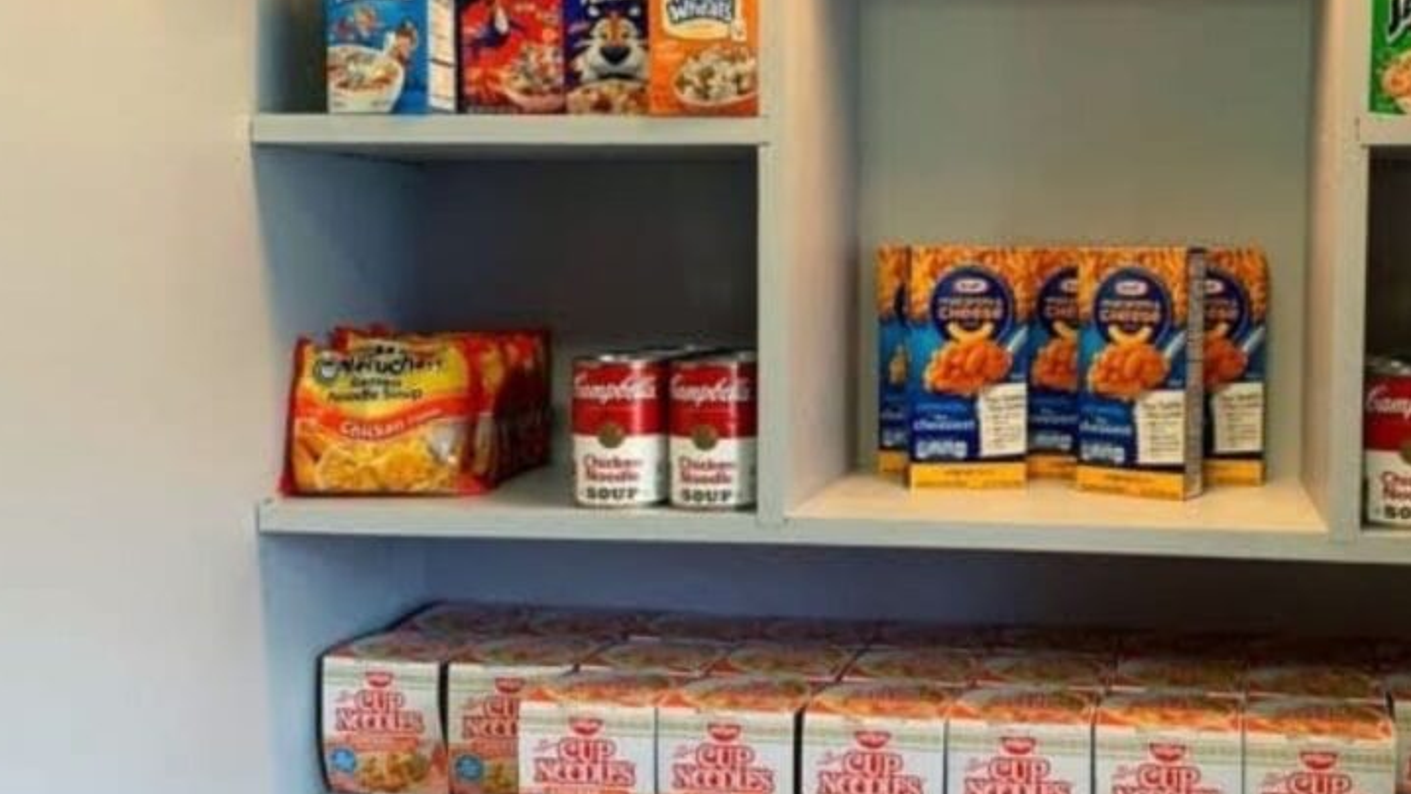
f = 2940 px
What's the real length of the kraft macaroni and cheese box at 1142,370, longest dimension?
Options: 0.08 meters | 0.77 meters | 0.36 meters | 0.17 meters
0.17 meters

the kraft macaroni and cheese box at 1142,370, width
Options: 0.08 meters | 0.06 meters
0.08 meters

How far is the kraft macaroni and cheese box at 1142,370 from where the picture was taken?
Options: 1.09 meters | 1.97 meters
1.97 meters

